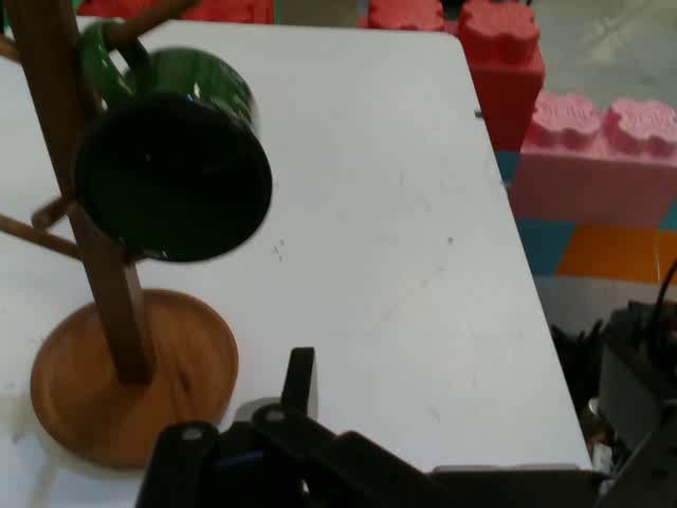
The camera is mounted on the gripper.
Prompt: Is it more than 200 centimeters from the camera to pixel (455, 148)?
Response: No

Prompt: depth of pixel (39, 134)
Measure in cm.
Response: 68.3 centimeters

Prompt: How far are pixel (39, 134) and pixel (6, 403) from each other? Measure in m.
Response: 0.328 meters

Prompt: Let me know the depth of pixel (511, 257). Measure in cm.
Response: 59.5 centimeters

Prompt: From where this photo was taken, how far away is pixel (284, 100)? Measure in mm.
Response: 753 millimeters

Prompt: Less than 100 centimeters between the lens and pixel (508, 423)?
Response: Yes

